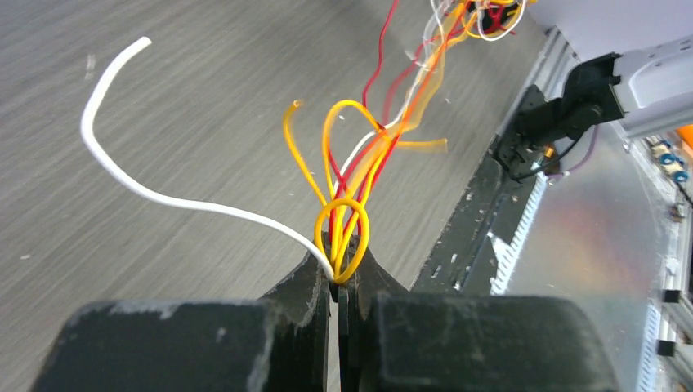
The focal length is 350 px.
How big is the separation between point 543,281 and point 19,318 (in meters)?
0.591

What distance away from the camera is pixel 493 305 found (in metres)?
0.034

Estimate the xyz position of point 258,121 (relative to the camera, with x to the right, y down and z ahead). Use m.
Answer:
(-0.089, -0.077, 0.360)

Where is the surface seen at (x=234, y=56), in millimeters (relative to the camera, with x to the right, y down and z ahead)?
(-116, -144, 362)

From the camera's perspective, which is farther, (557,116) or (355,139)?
(557,116)

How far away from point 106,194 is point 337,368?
0.258 m

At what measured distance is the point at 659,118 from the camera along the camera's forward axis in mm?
722

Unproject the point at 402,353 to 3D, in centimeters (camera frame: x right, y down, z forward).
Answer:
(0.5, 1.4, 3.2)

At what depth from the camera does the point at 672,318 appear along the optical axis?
2.278 ft

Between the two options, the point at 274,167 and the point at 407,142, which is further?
the point at 407,142

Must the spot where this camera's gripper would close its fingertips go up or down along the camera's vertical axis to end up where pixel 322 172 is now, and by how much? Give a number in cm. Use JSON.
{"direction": "up", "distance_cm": 4.4}

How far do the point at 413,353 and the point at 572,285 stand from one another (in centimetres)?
64.6

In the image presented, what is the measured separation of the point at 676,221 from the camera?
2.630ft

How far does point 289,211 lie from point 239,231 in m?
0.054

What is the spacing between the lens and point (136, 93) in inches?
12.16

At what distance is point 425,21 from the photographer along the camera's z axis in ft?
1.724

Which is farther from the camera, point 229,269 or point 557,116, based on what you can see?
point 557,116

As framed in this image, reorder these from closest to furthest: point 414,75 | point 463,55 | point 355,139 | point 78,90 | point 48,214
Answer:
point 48,214 < point 78,90 < point 355,139 < point 414,75 < point 463,55

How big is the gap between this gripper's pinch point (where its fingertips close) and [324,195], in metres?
0.230

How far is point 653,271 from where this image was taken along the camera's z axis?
27.62 inches

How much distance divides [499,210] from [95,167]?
1.584ft

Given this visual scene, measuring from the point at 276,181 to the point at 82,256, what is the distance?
0.557 ft

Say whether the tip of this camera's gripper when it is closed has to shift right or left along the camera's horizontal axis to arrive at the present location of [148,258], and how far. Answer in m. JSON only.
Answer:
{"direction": "left", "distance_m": 0.159}

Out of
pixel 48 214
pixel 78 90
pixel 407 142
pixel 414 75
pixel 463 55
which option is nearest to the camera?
pixel 48 214

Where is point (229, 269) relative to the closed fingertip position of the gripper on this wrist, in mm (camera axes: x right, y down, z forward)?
(-102, 46, 166)

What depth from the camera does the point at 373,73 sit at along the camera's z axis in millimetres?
450

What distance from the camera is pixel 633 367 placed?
0.591 meters
